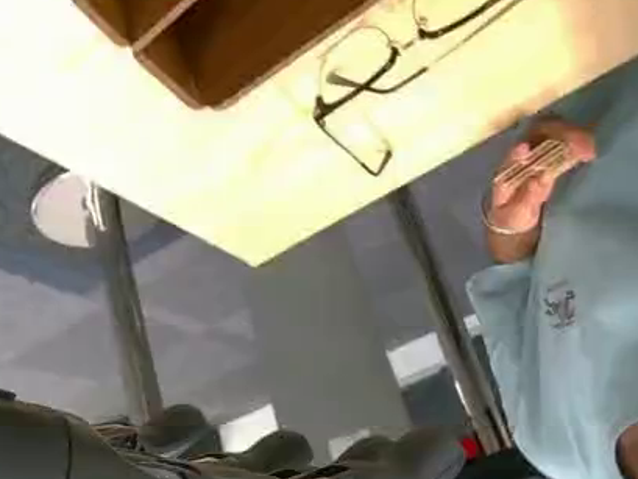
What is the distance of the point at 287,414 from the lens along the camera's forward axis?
1.09m

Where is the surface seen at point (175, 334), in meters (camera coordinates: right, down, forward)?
(-0.568, 0.376, 2.613)

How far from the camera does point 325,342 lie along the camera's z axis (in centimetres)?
113.9

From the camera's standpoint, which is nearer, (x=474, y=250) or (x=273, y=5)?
(x=273, y=5)

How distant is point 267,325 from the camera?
118.1cm

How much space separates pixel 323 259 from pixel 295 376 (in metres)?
0.23

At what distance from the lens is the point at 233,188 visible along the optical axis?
0.54 m

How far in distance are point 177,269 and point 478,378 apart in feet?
3.71

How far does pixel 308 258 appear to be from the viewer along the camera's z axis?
1.24m

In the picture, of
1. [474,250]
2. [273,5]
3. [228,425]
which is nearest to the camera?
[273,5]

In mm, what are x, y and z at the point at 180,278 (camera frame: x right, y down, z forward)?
(-469, 132, 2238)

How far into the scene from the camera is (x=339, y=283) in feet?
3.93

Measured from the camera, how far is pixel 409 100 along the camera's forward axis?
51.0cm

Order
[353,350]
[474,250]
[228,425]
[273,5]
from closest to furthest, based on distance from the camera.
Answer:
[273,5] → [353,350] → [474,250] → [228,425]

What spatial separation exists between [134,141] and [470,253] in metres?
2.54

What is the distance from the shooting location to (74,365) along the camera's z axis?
2.58 m

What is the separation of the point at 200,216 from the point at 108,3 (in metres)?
0.33

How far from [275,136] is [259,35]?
26.2 cm

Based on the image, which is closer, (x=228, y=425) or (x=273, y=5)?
(x=273, y=5)

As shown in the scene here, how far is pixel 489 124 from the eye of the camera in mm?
570

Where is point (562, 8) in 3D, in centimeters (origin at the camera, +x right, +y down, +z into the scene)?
(16.2, -15.4, 47.2)

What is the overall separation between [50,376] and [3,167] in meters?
1.34

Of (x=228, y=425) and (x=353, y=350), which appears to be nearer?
(x=353, y=350)
